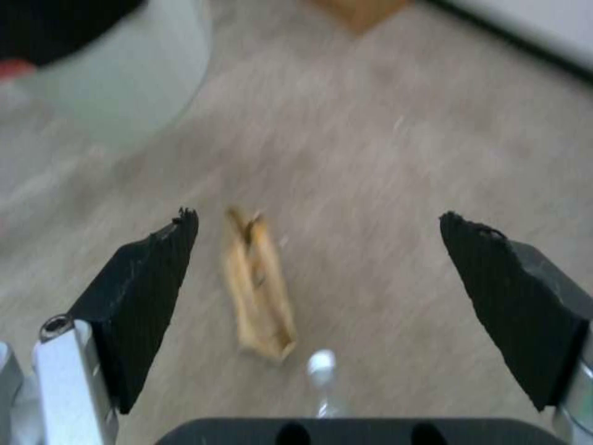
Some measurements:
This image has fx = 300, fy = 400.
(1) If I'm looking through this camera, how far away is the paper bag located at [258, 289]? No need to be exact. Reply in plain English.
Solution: The depth of the paper bag located at [258, 289] is 0.43 m.
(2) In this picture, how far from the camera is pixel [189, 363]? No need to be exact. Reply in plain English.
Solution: The distance from the camera to pixel [189, 363] comes out to 0.41 m.
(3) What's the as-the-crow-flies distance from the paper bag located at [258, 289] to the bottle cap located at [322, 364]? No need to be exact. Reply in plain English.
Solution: The direct distance between the paper bag located at [258, 289] and the bottle cap located at [322, 364] works out to 0.12 m.
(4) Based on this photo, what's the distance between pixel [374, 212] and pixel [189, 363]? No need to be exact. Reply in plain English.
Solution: Taking depth into account, pixel [374, 212] and pixel [189, 363] are 0.37 m apart.
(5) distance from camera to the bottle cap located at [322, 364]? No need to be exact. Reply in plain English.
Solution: Seen from the camera, the bottle cap located at [322, 364] lies at a depth of 0.42 m.
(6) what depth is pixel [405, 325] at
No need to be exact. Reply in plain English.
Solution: The camera sees pixel [405, 325] at a depth of 0.46 m.
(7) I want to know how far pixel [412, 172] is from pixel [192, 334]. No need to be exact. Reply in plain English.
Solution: Pixel [192, 334] lies at a distance from pixel [412, 172] of about 0.48 m.
